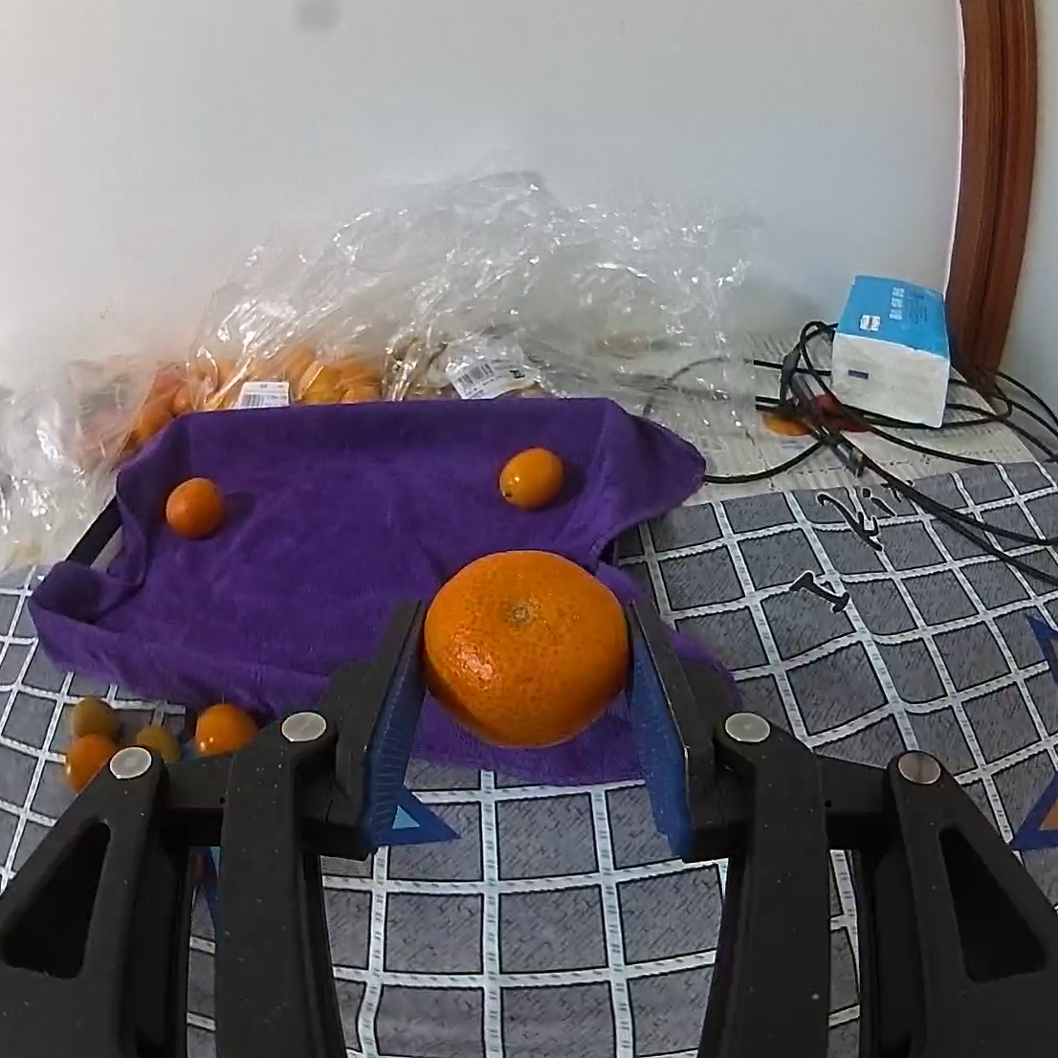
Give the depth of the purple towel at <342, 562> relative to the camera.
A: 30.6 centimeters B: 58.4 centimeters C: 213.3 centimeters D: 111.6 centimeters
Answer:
A
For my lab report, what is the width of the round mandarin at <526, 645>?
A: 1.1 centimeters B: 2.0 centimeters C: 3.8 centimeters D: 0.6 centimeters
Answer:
C
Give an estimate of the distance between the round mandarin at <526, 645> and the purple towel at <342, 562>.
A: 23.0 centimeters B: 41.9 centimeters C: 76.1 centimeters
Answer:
A
